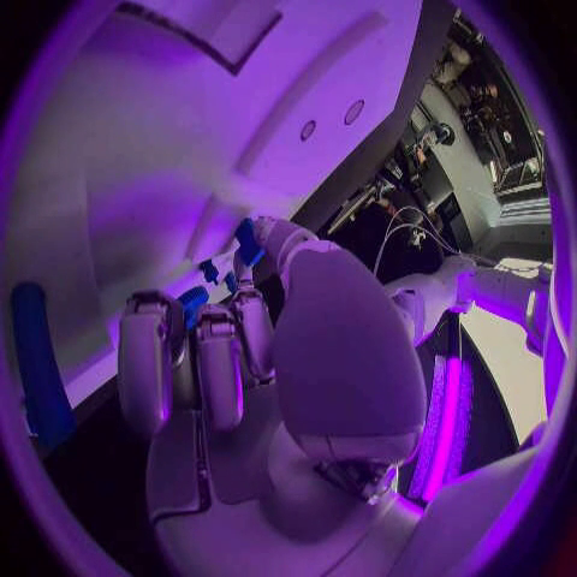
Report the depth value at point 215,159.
Its depth is about 0.066 metres.
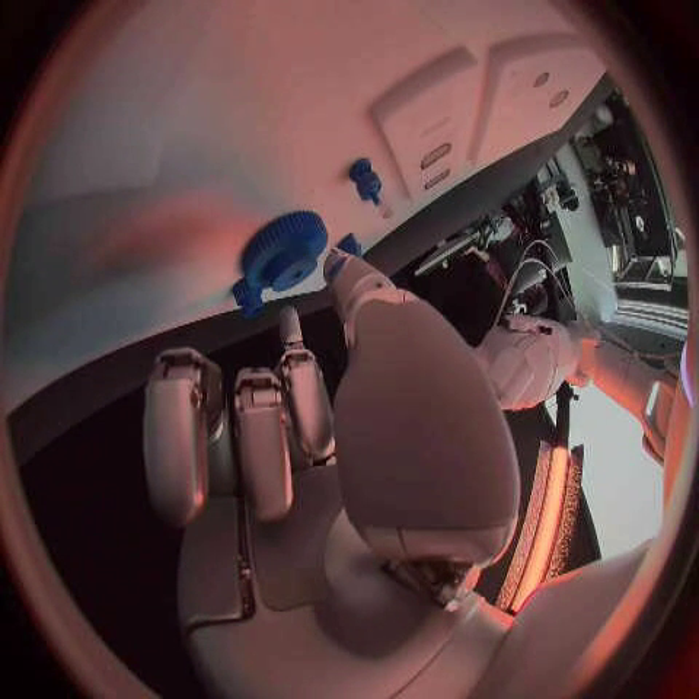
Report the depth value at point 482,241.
Its depth is about 1.078 metres.
